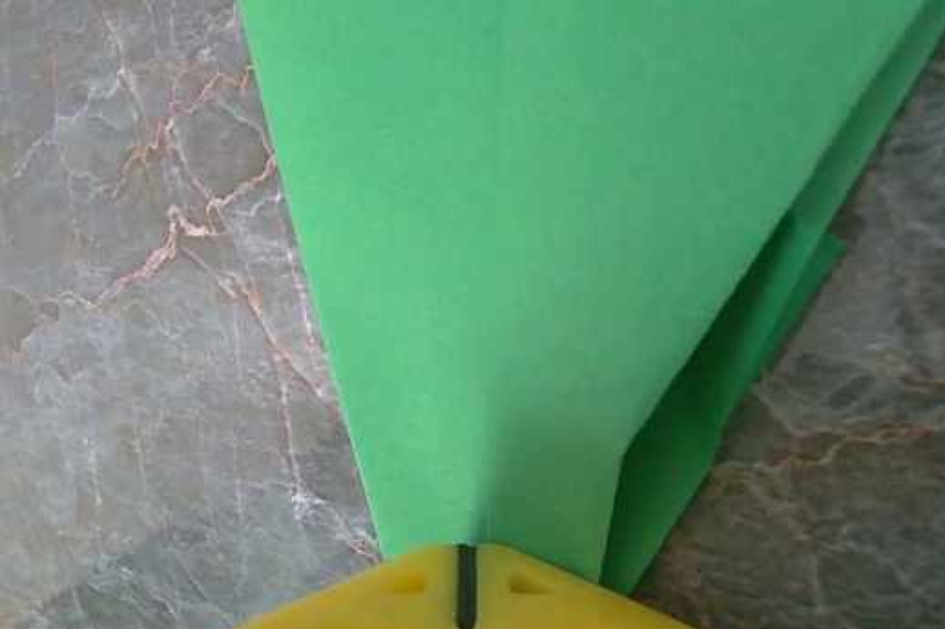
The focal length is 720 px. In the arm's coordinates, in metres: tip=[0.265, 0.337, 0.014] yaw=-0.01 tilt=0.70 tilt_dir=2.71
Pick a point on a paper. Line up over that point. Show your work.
Paper: pixel (577, 157)
Where the gripper would land: (484, 577)
Gap right in the picture: about 0.013 m
Gap up in the picture: about 0.054 m
Picture right, in the arm's axes = (cos(yaw), sin(yaw)) = (cos(-0.01), sin(-0.01)) = (1.000, -0.010)
Picture up, in the arm's axes = (-sin(yaw), cos(yaw)) = (0.010, 1.000)
Move = gap right * picture right + gap up * picture up = 0.013 * (1.000, -0.010) + 0.054 * (0.010, 1.000) = (0.014, 0.054) m
New position = tip + move = (0.265, 0.337) + (0.014, 0.054) = (0.279, 0.391) m
Distance to move = sqrt(0.014^2 + 0.054^2) = 0.056 m
Lined up to begin with (within 0.02 m)? 0.056 >= 0.02, so no
